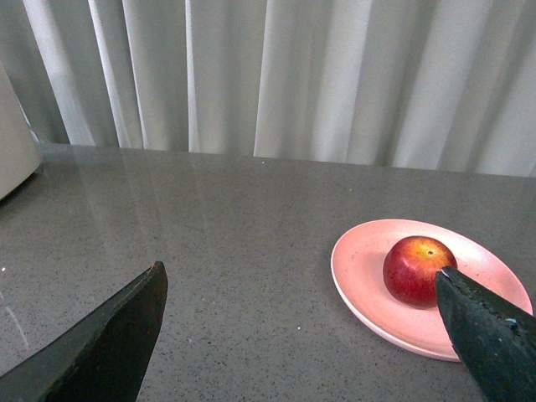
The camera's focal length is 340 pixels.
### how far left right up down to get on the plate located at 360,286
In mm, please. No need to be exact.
106 millimetres right, then 222 millimetres down

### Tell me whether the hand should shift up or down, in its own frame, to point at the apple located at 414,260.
Down

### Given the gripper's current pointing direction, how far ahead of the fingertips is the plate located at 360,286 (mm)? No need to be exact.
228 millimetres

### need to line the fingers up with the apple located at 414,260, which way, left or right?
Right

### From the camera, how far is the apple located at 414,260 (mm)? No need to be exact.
362 millimetres

